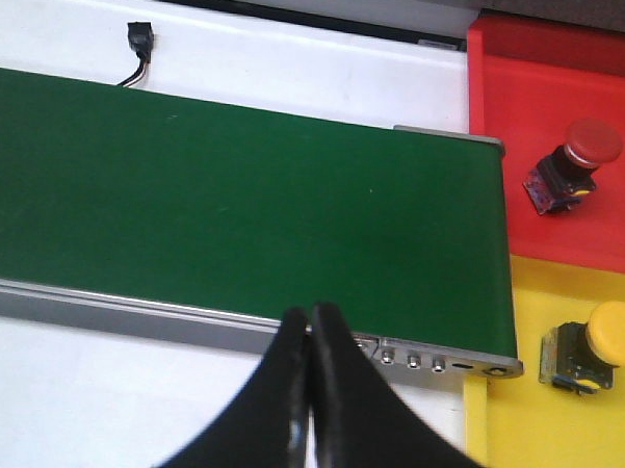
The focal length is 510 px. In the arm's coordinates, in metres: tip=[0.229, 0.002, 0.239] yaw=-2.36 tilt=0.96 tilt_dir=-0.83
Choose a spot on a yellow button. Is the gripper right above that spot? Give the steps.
Yellow button: at (616, 327)
Where the gripper would land: (303, 460)
Gap right in the picture ≈ 0.174 m
Gap up in the picture ≈ 0.066 m
Picture right, in the arm's axes = (cos(yaw), sin(yaw)) = (cos(-2.36), sin(-2.36)) = (-0.710, -0.704)
Picture up, in the arm's axes = (-sin(yaw), cos(yaw)) = (0.704, -0.710)
Move = gap right · picture right + gap up · picture up = 0.174 · (-0.710, -0.704) + 0.066 · (0.704, -0.710) = (-0.077, -0.169) m
New position = tip + move = (0.229, 0.002) + (-0.077, -0.169) = (0.152, -0.167) m
Distance to move = √((-0.077)² + (-0.169)²) = 0.186 m
Lined up (within 0.02 m)? 0.186 ≥ 0.02, so no
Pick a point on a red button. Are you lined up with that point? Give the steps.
Red button: at (593, 139)
Where the gripper would land: (303, 460)
Gap right in the picture ≈ 0.201 m
Gap up in the picture ≈ 0.198 m
Picture right, in the arm's axes = (cos(yaw), sin(yaw)) = (cos(-2.36), sin(-2.36)) = (-0.710, -0.704)
Picture up, in the arm's axes = (-sin(yaw), cos(yaw)) = (0.704, -0.710)
Move = gap right · picture right + gap up · picture up = 0.201 · (-0.710, -0.704) + 0.198 · (0.704, -0.710) = (-0.003, -0.282) m
New position = tip + move = (0.229, 0.002) + (-0.003, -0.282) = (0.226, -0.280) m
Distance to move = √((-0.003)² + (-0.282)²) = 0.282 m
Lined up (within 0.02 m)? 0.282 ≥ 0.02, so no
